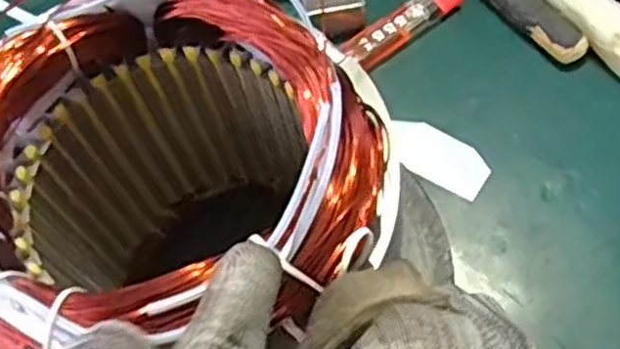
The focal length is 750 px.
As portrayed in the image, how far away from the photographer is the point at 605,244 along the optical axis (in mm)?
386

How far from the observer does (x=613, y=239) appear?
386mm

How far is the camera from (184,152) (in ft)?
1.210

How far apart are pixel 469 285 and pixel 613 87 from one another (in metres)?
0.149

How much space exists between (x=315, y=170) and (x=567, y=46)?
0.254 m

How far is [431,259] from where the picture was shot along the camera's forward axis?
0.383 meters

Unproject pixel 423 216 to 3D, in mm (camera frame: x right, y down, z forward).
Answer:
(60, 21, 391)

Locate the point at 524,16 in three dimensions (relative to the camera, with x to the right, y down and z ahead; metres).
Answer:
(0.130, -0.096, 0.439)

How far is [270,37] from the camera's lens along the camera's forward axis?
253 millimetres

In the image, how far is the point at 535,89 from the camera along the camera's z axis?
43.0 centimetres

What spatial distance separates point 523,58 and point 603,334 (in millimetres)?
168

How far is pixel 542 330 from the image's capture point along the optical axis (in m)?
0.373

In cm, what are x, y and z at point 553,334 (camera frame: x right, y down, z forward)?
(12.0, 7.8, 37.1)

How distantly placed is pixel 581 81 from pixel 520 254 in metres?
0.115

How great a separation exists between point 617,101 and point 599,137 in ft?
0.088

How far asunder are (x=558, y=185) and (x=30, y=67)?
27.3 cm

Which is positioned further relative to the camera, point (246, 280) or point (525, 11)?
point (525, 11)

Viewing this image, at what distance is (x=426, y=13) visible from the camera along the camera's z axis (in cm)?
45.2

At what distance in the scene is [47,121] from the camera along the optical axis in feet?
0.942
